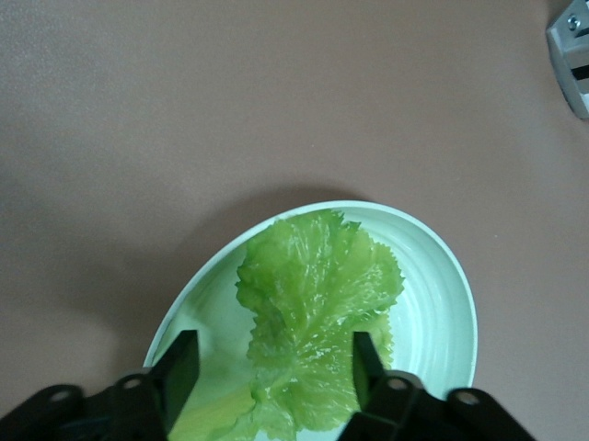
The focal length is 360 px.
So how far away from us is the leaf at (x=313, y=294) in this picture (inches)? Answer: 7.1 inches
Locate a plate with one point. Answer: (x=442, y=294)
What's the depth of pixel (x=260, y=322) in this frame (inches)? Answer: 6.7 inches
